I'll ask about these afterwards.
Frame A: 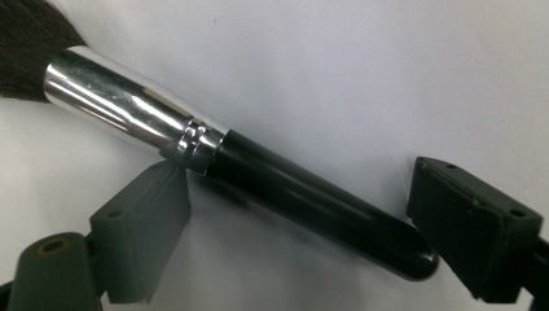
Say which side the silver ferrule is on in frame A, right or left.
left
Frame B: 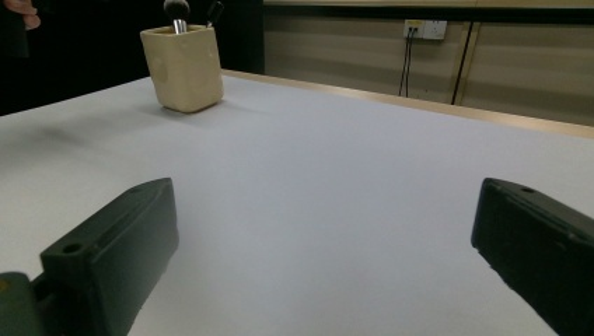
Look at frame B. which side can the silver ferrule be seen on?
left
